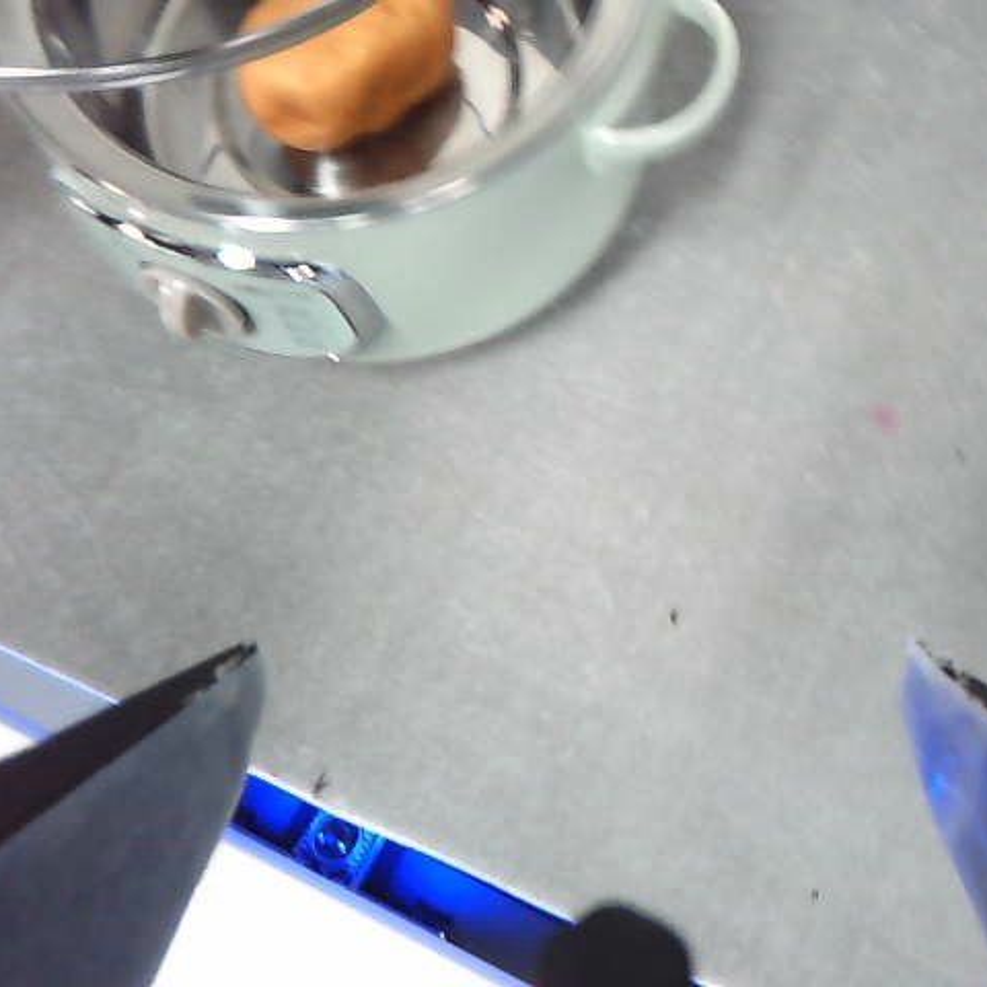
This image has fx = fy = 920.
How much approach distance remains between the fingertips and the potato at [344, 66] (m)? 0.270
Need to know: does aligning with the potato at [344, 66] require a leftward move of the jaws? Yep
